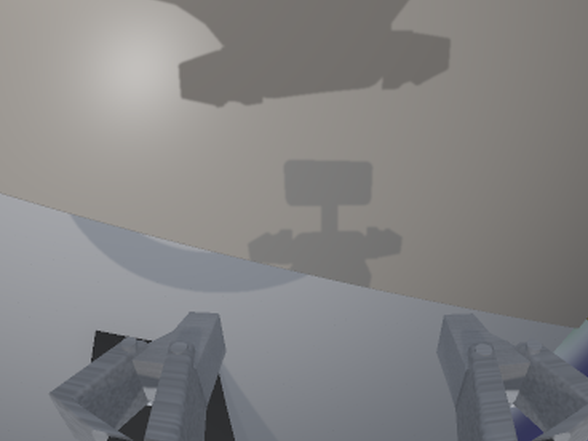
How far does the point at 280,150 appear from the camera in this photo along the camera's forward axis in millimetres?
335

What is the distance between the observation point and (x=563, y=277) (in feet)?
2.104

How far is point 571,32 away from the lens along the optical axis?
1.120 feet

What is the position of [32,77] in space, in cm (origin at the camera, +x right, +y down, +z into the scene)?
(-20.7, -11.3, 23.6)

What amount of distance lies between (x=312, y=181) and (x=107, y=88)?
0.666 feet

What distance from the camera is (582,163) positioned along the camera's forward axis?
47.3cm

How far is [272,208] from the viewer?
364 mm

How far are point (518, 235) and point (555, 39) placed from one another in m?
0.299

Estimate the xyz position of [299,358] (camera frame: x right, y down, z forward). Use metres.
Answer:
(0.021, 0.746, 1.960)

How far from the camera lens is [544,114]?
0.398m

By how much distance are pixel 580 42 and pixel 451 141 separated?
0.246 meters

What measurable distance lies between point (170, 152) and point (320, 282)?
4.758ft

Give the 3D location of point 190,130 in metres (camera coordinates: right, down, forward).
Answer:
(-0.086, -0.075, 0.302)

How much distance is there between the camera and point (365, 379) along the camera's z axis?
2290 millimetres

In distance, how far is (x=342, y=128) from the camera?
1.116 ft

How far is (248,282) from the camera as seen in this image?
157.9 centimetres
